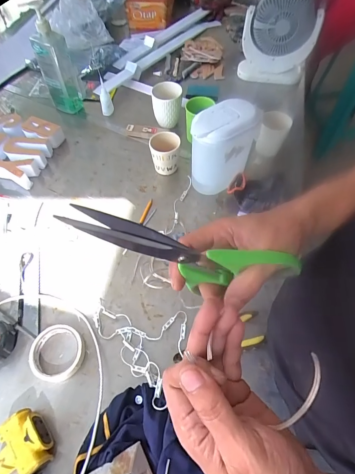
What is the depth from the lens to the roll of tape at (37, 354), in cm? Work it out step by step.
Edges: (57, 324), (57, 383)
True size across the view ≈ 10.4 cm
Size in the image = 383 - 324 = 59 px
Focal length ≈ 300 px
Distance = focal length · true size / size in the image = 300 · 10.4 / 59 = 52.9 cm
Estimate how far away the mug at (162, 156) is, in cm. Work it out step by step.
Edges: (164, 130), (164, 176)
True size across the view ≈ 11.3 cm
Size in the image = 176 - 130 = 46 px
Distance = focal length · true size / size in the image = 300 · 11.3 / 46 = 73.7 cm
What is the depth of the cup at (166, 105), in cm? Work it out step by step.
Edges: (166, 81), (166, 129)
True size across the view ≈ 13.5 cm
Size in the image = 129 - 81 = 48 px
Distance = focal length · true size / size in the image = 300 · 13.5 / 48 = 84.4 cm
